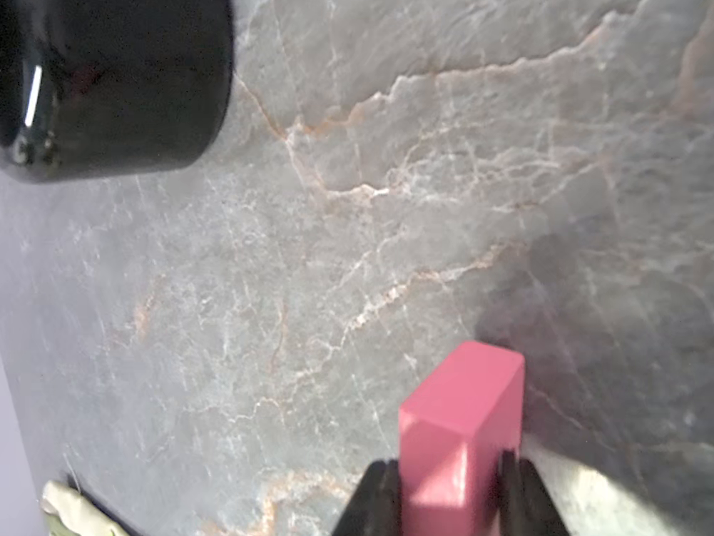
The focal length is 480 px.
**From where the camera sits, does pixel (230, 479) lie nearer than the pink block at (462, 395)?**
No

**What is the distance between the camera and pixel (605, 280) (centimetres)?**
I'd estimate 8.2 centimetres.

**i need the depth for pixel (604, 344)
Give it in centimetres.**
Maybe 8.6 centimetres.

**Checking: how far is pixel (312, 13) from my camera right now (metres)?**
It's roughly 0.122 metres from the lens.

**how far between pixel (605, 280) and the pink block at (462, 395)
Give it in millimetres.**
It's about 33 millimetres.

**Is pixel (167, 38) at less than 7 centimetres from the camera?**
No

